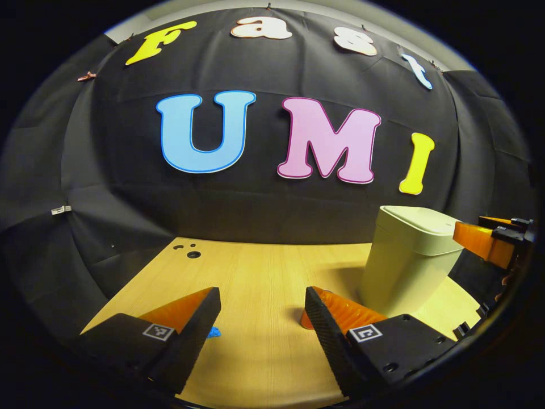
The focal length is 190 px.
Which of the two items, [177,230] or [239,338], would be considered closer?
[239,338]

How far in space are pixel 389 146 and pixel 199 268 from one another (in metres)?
0.831

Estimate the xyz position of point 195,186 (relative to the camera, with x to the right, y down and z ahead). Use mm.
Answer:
(-270, -73, 592)

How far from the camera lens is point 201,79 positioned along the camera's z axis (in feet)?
1.415

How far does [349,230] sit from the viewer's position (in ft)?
2.224

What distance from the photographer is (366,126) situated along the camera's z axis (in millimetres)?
532

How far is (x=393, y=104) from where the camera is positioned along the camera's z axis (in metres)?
0.490

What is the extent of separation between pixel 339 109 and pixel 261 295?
699 millimetres

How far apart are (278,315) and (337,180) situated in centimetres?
51.5

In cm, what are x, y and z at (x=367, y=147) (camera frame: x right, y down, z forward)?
(34.0, -23.2, 55.9)

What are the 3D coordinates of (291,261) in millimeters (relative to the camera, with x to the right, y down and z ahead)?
(69, 226, 613)

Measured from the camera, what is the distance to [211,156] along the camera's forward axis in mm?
545

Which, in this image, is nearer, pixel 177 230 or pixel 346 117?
pixel 346 117

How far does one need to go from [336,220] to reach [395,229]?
0.365 metres

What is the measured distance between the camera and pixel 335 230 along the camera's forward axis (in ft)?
2.257

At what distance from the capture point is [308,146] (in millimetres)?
569

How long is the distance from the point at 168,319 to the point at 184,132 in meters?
0.589

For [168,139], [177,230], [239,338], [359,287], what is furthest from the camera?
[177,230]

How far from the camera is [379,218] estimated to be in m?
0.382

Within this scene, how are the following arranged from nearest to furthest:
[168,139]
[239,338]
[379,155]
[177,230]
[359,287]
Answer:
[239,338] → [359,287] → [168,139] → [379,155] → [177,230]

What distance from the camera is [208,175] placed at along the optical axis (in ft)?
1.906

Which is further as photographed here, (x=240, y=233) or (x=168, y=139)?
(x=240, y=233)

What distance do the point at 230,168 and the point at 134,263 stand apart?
61.3 cm
